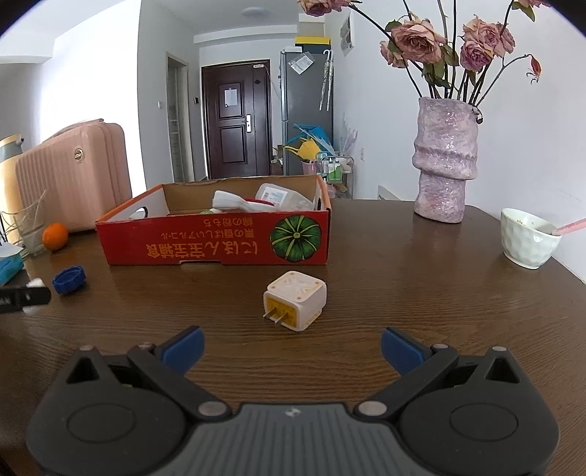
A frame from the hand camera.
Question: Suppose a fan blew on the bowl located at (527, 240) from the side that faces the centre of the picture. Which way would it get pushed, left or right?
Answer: right

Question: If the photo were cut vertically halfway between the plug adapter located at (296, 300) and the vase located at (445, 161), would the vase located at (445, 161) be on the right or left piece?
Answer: right

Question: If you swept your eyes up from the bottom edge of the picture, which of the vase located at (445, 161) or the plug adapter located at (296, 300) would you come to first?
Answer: the plug adapter

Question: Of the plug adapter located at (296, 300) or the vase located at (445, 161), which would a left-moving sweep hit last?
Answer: the plug adapter

